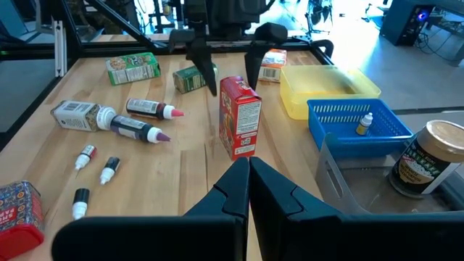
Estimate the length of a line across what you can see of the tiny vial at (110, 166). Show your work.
True span: about 4.7 cm
Endpoints: (102, 184), (116, 157)
Span in pixels = sqrt((116 - 102)^2 + (184 - 157)^2) = 30 px
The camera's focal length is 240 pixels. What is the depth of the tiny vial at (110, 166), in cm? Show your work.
Distance = focal length * true span / span in pixels = 240 * 4.7 / 30 = 37.6 cm
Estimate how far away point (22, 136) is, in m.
0.443
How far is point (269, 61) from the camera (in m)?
0.607
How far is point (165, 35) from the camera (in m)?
0.809
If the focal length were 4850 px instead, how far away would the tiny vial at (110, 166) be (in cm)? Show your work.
Distance = focal length * true span / span in pixels = 4850 * 4.7 / 30 = 759.8 cm
